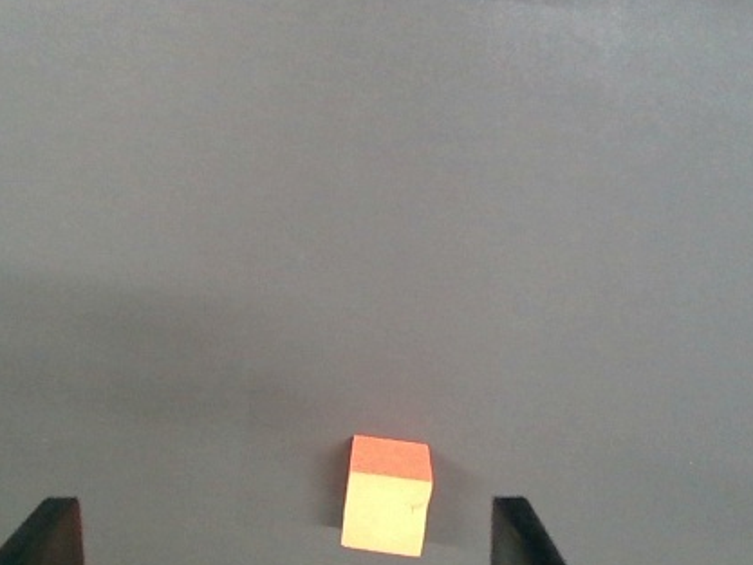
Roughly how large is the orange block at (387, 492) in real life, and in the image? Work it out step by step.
Physical span ≈ 8.1 cm
Edges: (380, 550), (395, 441)
Span in pixels = √((395 - 380)² + (550 - 441)²) = 110 px
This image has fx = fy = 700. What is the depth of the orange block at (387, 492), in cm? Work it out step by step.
Depth = focal length · physical span / span in pixels = 700 · 8.1 / 110 = 51.5 cm
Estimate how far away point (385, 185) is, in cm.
51.7
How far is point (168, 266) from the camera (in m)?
0.543
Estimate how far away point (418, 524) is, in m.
0.506
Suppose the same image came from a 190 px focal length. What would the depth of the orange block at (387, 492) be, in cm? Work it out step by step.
Depth = focal length · physical span / span in pixels = 190 · 8.1 / 110 = 14.0 cm
